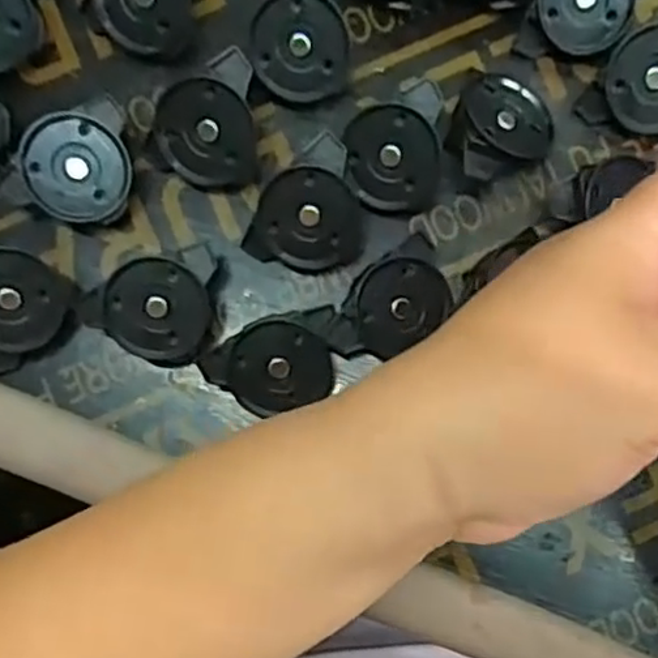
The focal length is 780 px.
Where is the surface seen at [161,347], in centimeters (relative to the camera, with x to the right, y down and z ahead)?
(-7.0, 1.0, 33.9)

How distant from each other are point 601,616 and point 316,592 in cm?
18.4

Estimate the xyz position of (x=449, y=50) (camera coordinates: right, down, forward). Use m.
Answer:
(0.057, -0.124, 0.373)

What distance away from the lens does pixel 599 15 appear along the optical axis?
0.35 meters

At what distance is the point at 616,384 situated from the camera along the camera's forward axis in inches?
6.65

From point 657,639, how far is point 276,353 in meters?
0.21

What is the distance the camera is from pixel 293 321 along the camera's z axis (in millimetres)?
328

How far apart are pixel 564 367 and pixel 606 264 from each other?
33 mm

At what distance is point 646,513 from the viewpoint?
0.32 metres

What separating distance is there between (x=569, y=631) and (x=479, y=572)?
46mm

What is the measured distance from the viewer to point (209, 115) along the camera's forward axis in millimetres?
347

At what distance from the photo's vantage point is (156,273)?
1.111ft

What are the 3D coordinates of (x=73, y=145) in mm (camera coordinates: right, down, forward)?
(-105, -73, 350)

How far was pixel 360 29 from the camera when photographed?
375mm

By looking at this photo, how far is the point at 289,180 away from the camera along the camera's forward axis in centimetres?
34.0

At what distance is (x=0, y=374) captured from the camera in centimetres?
35.6

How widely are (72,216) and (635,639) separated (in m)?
0.30
